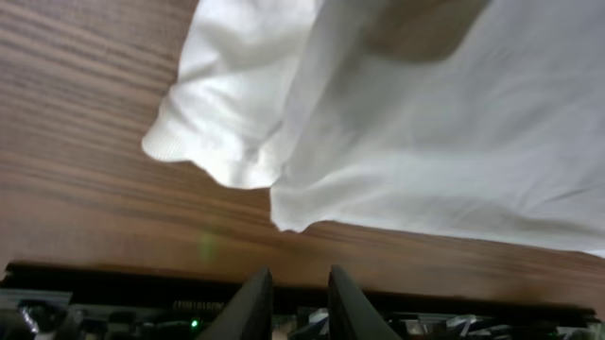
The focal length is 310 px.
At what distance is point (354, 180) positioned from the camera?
6.48 inches

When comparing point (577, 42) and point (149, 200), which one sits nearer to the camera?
point (577, 42)

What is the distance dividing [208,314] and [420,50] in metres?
0.267

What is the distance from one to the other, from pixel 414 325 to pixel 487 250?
0.554 ft

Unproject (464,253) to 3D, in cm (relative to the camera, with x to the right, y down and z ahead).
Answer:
(14.1, 7.2, 26.7)

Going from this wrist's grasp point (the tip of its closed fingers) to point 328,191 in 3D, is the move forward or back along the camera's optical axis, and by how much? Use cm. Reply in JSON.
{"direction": "forward", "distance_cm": 7.4}

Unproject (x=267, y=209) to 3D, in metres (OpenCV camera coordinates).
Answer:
(-0.022, 0.024, 0.189)

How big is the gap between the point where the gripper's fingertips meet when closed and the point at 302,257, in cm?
16.1

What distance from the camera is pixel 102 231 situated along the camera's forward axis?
20.2cm

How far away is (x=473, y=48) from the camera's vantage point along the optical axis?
0.361ft

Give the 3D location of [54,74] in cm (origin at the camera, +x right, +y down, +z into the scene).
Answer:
(-8.9, -3.5, 10.8)

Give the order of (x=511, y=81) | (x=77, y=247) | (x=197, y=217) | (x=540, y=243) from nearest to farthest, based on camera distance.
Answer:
(x=511, y=81) < (x=197, y=217) < (x=77, y=247) < (x=540, y=243)

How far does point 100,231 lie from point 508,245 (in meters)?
0.313

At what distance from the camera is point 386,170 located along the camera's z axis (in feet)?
0.524

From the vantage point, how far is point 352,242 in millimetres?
235

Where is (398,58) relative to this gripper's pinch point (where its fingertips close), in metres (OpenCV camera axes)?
(0.036, -0.075, 0.016)

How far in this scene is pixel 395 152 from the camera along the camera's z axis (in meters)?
0.151

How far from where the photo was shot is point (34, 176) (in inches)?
5.99

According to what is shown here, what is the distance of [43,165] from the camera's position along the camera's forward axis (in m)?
0.147

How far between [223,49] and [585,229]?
29.4 centimetres

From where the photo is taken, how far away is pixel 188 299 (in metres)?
0.276

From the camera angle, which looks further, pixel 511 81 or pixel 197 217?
pixel 197 217

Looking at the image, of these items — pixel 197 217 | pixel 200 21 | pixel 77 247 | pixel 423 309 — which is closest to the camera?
pixel 200 21

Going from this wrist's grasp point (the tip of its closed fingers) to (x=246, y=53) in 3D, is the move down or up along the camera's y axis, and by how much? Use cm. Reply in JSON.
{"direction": "up", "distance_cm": 7.3}

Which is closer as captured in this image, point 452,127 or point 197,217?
point 452,127

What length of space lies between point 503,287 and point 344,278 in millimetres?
373

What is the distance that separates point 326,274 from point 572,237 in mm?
206
